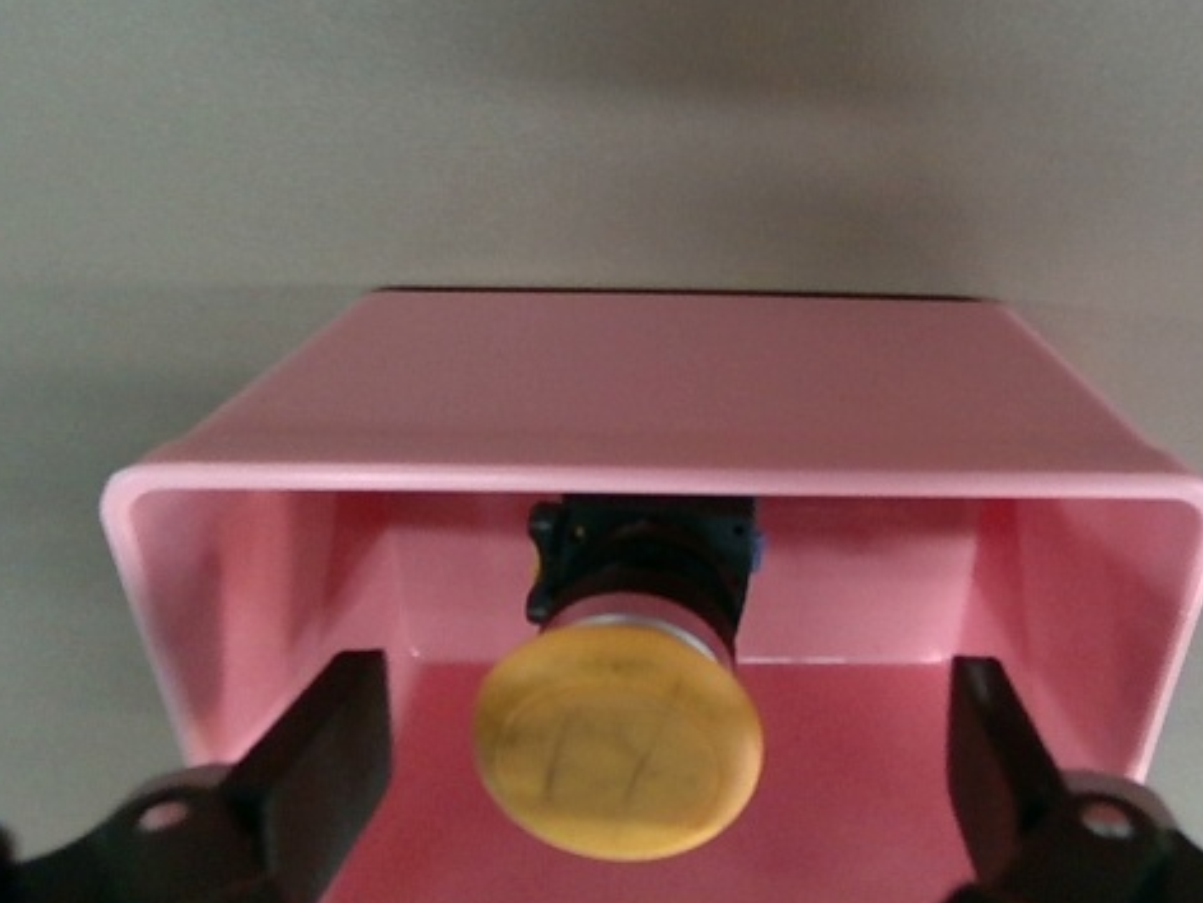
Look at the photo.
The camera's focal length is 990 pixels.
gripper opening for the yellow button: 0.04 meters.
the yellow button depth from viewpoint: 0.12 meters.
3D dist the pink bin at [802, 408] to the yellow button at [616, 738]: 0.05 meters.
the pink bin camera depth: 0.14 meters.
